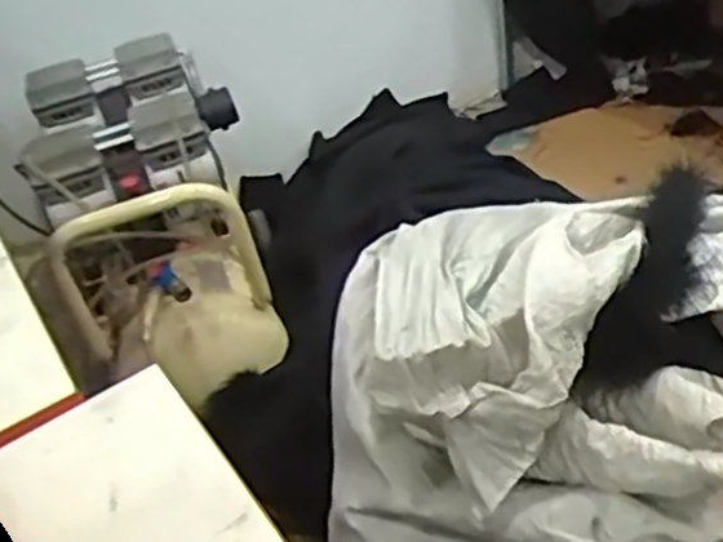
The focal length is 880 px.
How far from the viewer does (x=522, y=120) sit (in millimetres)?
2112

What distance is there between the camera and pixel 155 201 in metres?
1.131

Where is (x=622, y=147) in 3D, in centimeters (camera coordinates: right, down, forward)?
(58.9, -27.8, 194.7)

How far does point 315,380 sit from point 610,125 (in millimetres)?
1091

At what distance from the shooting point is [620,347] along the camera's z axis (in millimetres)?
743

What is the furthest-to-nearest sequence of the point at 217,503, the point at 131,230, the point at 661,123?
1. the point at 661,123
2. the point at 131,230
3. the point at 217,503

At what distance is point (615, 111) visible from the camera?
6.743ft

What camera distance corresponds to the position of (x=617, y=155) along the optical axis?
193.2cm

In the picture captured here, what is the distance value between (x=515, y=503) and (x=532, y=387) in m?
0.116

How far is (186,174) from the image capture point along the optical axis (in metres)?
1.328

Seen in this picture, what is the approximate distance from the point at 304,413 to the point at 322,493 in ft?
0.394

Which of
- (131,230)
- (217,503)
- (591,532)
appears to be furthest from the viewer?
(131,230)

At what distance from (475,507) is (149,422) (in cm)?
30.4

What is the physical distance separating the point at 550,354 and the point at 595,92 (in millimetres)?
1712

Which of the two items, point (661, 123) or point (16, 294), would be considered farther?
point (661, 123)

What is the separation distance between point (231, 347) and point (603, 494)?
70.7 cm

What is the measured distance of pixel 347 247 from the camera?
151.7cm

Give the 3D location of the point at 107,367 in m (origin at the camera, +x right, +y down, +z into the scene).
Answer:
(-0.369, 0.140, 1.295)

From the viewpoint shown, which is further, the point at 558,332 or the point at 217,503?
the point at 558,332

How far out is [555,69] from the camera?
2195 millimetres

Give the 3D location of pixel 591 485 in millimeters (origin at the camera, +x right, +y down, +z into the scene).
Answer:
(193, 180, 724)

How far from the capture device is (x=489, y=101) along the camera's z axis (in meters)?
2.252

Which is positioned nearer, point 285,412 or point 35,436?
point 35,436
